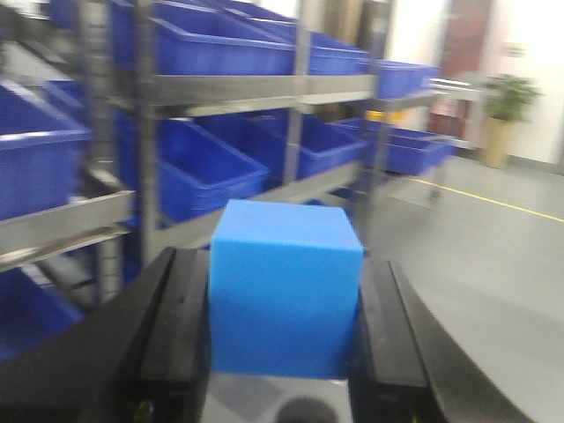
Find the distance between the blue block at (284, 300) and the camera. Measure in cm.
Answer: ~9.5 centimeters
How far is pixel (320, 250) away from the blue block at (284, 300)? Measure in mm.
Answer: ~15 millimeters
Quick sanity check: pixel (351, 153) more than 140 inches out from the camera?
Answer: No
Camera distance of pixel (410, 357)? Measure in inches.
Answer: ~3.1 inches
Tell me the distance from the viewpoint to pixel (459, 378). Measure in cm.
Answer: ~7.1 centimeters
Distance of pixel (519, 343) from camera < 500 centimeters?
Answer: Yes
